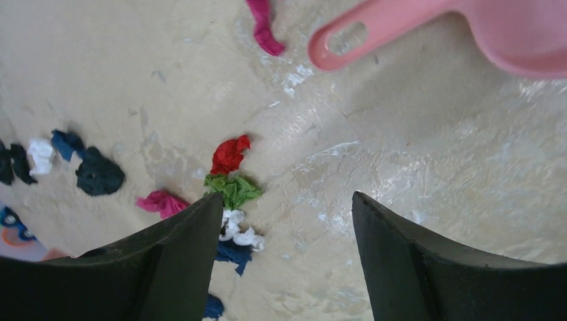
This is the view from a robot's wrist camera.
Sideways adjustment for the green scrap? Use centimetres. No need to be exact. Digits only. Use signs: + is left.
5

How far do the arm's fingertips sit from the pink dustpan? Use centimetres. No need to be exact. Digits only.
16

In which lateral direction, left or right, does the handle sit relative to the gripper?
right

By how much should the gripper move forward to bring its tips level with the green scrap? Use centimetres. No need to be exact. Digits only.
10

